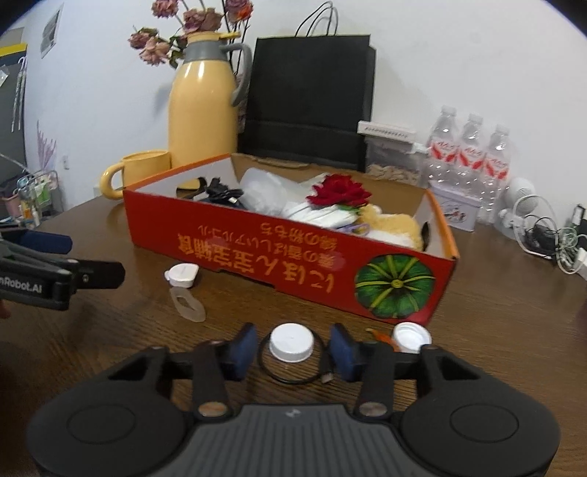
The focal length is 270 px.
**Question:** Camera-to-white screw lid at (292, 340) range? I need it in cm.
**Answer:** 18.1

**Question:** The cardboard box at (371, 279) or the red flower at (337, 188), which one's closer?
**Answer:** cardboard box

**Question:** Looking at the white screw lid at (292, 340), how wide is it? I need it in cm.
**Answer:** 2.9

